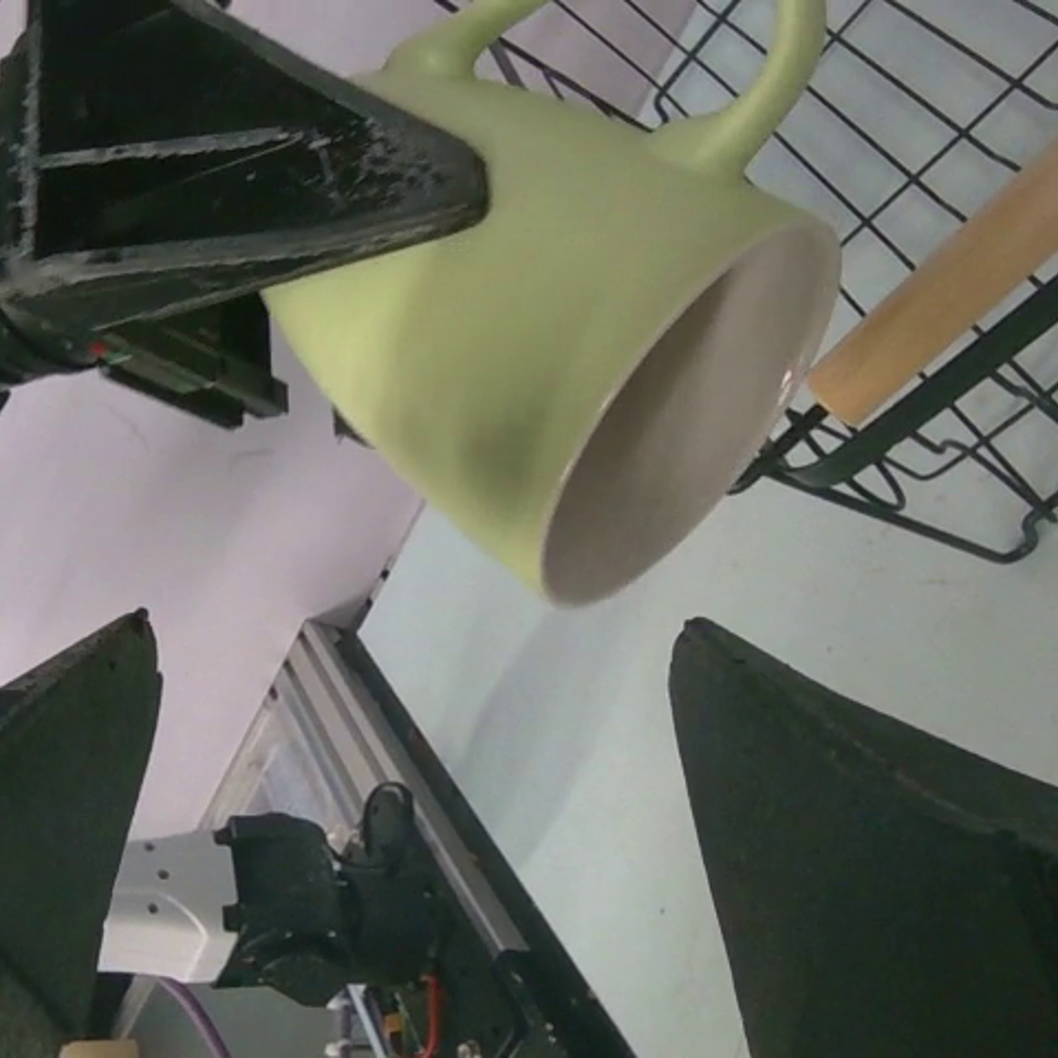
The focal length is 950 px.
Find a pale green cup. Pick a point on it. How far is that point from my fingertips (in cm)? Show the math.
Where the fingertips would meet: at (412, 637), depth ≈ 14.9 cm
Pale green cup: at (560, 358), depth ≈ 14.5 cm
Forward = object depth − fingertip depth = 14.5 − 14.9 = -0.4 cm
Right of the fingertips ≈ 2.3 cm
Down from the fingertips ≈ -4.3 cm
Distance = √(forward² + right² + down²) = √((-0.4)² + 2.3² + (-4.3)²) = 4.9 cm
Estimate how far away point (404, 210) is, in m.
0.156
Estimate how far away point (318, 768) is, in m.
0.742
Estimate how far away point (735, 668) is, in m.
0.120
